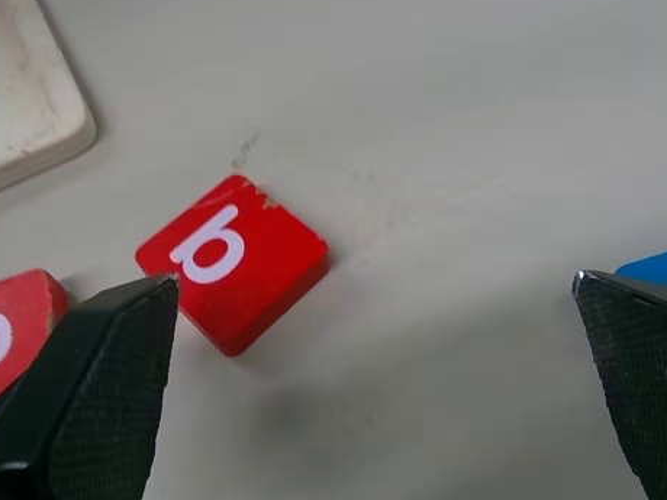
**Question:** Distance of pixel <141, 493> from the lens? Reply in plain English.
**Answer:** Close to 7.8 centimetres.

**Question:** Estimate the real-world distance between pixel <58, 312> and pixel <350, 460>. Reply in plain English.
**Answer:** Estimated: 6.4 centimetres.

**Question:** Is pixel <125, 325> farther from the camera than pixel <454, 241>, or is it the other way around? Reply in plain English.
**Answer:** Pixel <454, 241> is further.

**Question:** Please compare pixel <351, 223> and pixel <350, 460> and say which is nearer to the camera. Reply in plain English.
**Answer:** Closer: pixel <350, 460>

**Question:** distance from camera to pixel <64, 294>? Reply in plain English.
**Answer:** 11.7 centimetres, roughly.

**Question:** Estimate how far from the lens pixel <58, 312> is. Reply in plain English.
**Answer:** Close to 11.2 centimetres.

